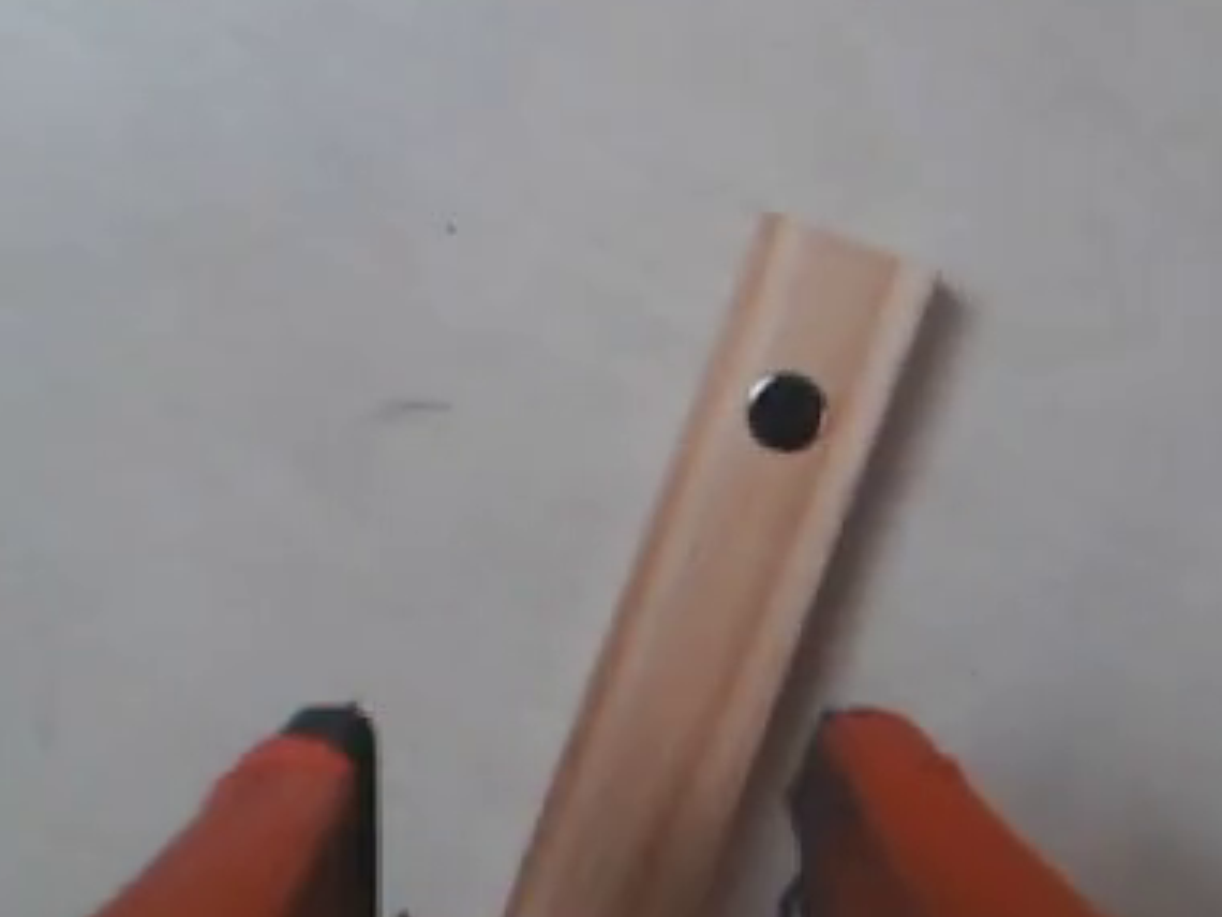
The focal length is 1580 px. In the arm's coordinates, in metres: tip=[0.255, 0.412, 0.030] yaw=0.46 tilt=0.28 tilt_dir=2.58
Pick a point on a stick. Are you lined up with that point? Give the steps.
Stick: at (715, 632)
Where the gripper would land: (640, 709)
Error right in the image ≈ 0.006 m
Error up in the image ≈ 0.008 m
Image right, in the arm's axes = (cos(yaw), sin(yaw)) = (cos(0.46), sin(0.46)) = (0.896, 0.444)
Image up, in the arm's axes = (-sin(yaw), cos(yaw)) = (-0.444, 0.896)
Move = error right × image right + error up × image up = 0.006 × (0.896, 0.444) + 0.008 × (-0.444, 0.896) = (0.002, 0.010) m
Goal = tip + move = (0.255, 0.412) + (0.002, 0.010) = (0.257, 0.422) m
Length of the move = √(0.002² + 0.010²) = 0.010 m
Lined up (within 0.02 m)? 0.010 < 0.02, so yes
